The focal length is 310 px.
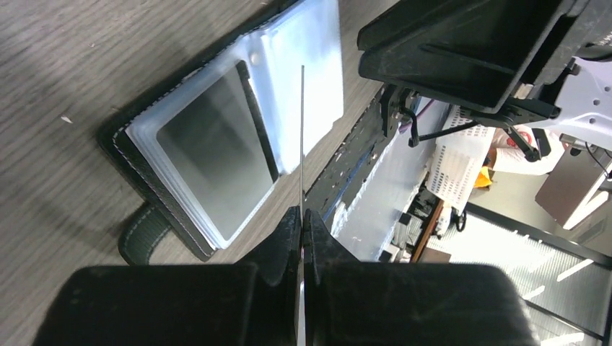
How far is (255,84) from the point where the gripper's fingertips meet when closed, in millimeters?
66

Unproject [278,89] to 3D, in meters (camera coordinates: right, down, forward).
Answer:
(-0.015, -0.046, 0.169)

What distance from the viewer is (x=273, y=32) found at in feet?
0.493

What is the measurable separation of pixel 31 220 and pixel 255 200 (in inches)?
4.20

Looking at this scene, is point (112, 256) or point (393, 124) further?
point (393, 124)

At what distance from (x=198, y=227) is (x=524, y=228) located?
15.899 ft

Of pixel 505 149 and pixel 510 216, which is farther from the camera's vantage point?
pixel 510 216

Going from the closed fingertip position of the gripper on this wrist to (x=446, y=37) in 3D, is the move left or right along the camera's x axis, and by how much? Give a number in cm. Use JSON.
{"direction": "right", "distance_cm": 7.7}

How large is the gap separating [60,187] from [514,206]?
16.219 ft

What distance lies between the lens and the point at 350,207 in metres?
0.390

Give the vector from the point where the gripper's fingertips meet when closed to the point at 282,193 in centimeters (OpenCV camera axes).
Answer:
(-1.5, -0.3, 8.7)

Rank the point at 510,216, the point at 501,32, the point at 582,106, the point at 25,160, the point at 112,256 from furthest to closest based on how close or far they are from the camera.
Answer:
the point at 510,216 → the point at 582,106 → the point at 501,32 → the point at 112,256 → the point at 25,160

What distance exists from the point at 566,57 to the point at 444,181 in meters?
0.678

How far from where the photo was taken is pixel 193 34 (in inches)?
4.91

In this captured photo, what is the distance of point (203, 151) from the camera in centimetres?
13.9

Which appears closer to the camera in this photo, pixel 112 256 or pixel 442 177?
pixel 112 256

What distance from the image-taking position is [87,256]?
4.78 inches

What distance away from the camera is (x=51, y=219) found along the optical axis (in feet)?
0.345

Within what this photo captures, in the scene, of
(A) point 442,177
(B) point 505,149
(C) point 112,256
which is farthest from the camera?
(B) point 505,149

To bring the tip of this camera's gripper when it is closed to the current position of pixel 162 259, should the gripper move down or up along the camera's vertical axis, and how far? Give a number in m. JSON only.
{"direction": "down", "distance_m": 0.025}

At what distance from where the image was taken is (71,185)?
0.350 feet

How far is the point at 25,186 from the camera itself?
0.096 meters

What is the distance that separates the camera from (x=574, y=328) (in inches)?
130.66

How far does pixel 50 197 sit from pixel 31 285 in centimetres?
3.4

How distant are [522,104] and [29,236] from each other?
0.389m

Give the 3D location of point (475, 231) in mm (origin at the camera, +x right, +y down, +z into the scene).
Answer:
(2250, 759, 4103)

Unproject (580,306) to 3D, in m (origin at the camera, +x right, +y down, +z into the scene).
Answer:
(3.046, 1.476, 3.428)
